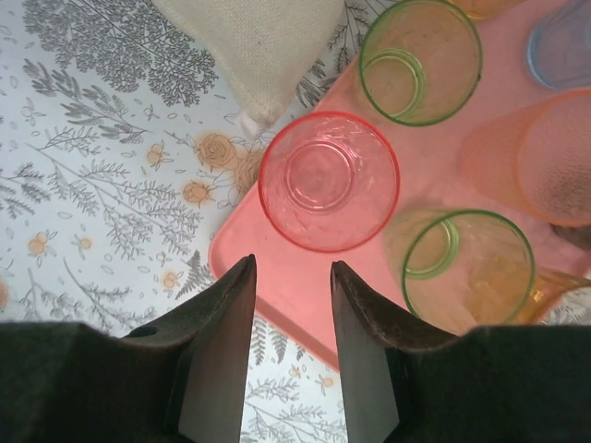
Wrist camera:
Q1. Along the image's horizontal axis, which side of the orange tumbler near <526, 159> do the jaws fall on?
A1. left

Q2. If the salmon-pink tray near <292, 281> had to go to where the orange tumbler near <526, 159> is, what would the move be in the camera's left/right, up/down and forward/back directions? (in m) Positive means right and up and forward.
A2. (0.136, 0.088, -0.111)

